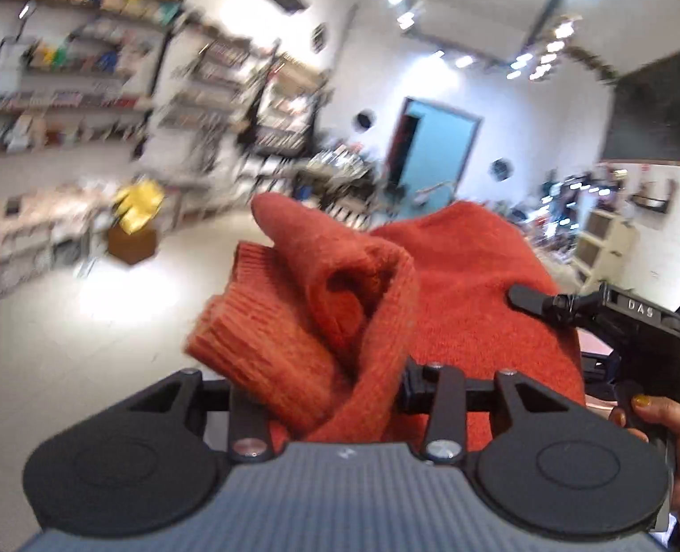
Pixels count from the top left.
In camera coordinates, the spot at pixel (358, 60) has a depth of 413.6 cm.
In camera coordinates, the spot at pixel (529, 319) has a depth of 20.1 cm.
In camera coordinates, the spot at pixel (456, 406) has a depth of 7.8 cm.
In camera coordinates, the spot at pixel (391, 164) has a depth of 471.6 cm.
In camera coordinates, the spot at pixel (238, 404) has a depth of 8.1 cm.
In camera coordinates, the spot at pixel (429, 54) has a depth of 387.0 cm.
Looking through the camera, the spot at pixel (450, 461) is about 5.7 cm away.
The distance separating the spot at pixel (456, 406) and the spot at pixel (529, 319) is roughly 15.9 cm.
